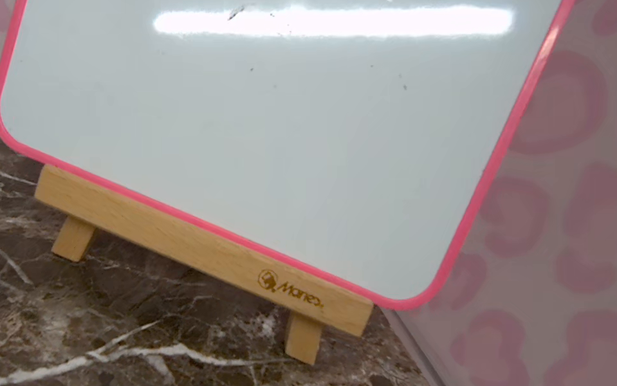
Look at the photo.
In the real scene, the point at x=202, y=216 and the point at x=558, y=372 are separated by 273 millimetres, point to point.
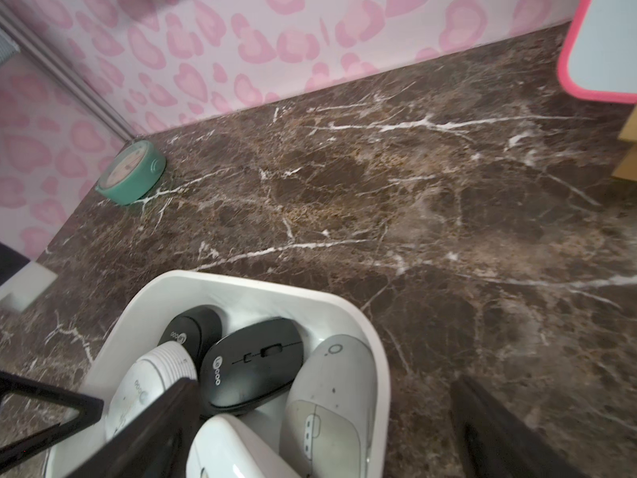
In the real scene, the point at x=5, y=98 and the point at x=53, y=84 are separated by 91 millimetres, point to point.
